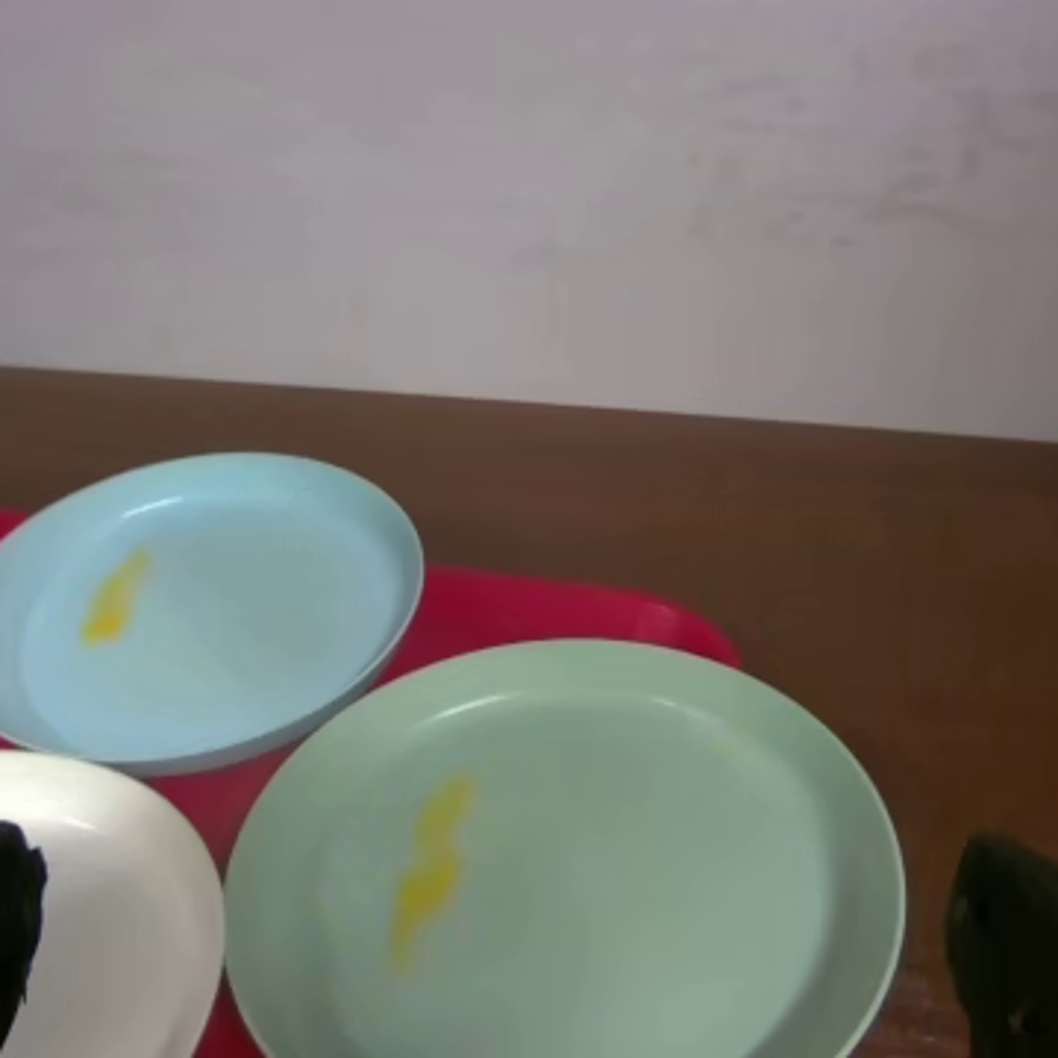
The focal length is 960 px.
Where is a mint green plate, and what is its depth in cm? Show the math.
Pixel: (565, 868)
Edges: (236, 849), (894, 849)
Size in pixels = 894 - 236 = 658 px
Real size: about 18.5 cm
Distance from the camera = focal length * real size / size in pixels = 960 * 18.5 / 658 = 27.0 cm
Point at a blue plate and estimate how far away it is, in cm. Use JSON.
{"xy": [180, 615], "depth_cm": 39.8}
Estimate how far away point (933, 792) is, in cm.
33.3
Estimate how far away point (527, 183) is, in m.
0.57
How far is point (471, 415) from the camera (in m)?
0.62
